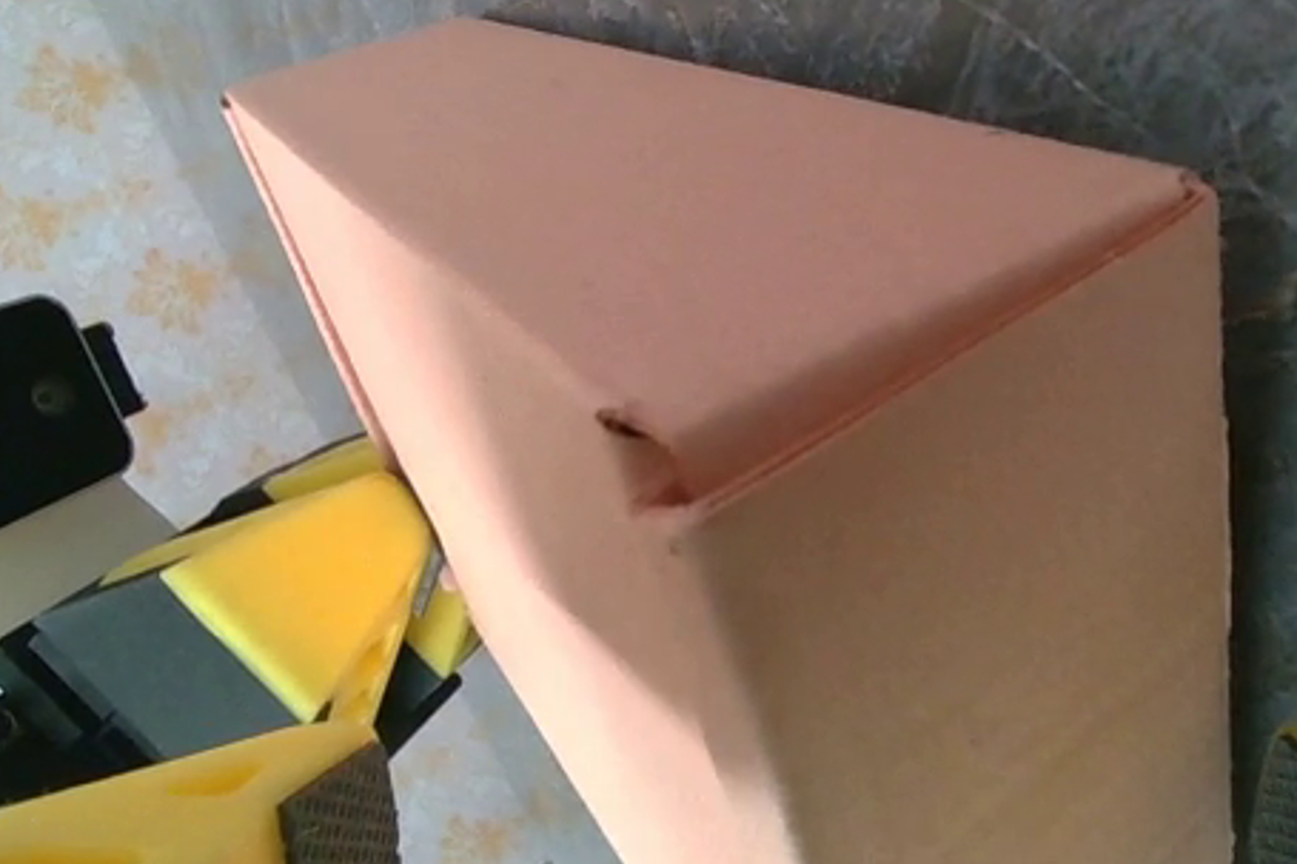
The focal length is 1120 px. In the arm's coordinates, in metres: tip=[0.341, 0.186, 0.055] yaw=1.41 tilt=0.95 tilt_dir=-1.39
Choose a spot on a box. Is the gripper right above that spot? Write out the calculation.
Box: at (753, 249)
Going straight down, the gripper lands at: (822, 772)
Offset right in the image ≈ -0.015 m
Offset up in the image ≈ 0.043 m
Image right, in the arm's axes = (cos(yaw), sin(yaw)) = (cos(1.41), sin(1.41)) = (0.160, 0.987)
Image up, in the arm's axes = (-sin(yaw), cos(yaw)) = (-0.987, 0.160)
Move = offset right × image right + offset up × image up = -0.015 × (0.160, 0.987) + 0.043 × (-0.987, 0.160) = (-0.045, -0.008) m
Goal = tip + move = (0.341, 0.186) + (-0.045, -0.008) = (0.296, 0.178) m
Distance to move = √((-0.045)² + (-0.008)²) = 0.046 m
Lined up (within 0.02 m)? 0.046 ≥ 0.02, so no
